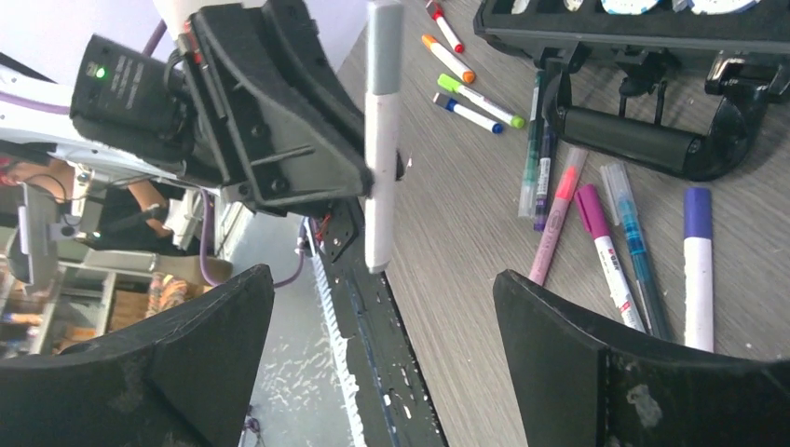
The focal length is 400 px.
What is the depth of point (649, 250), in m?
0.252
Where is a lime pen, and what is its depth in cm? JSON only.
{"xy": [451, 84], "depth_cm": 43.8}
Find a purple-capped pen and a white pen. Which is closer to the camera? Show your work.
Purple-capped pen: pixel (588, 204), depth ≈ 28.0 cm
White pen: pixel (385, 101), depth ≈ 14.7 cm
Depths: 14.7 < 28.0
Closer: white pen
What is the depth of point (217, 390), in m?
0.101
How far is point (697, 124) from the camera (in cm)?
24.2
